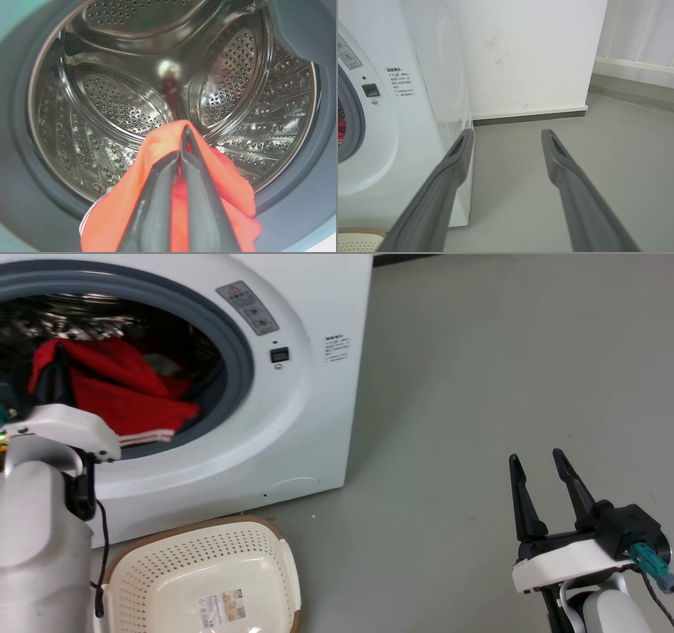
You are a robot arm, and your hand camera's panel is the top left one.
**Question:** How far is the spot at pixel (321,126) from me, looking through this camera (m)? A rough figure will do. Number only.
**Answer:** 0.18

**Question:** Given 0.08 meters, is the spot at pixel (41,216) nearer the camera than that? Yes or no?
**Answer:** no

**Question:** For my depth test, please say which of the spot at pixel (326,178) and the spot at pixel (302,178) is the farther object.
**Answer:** spot at pixel (302,178)

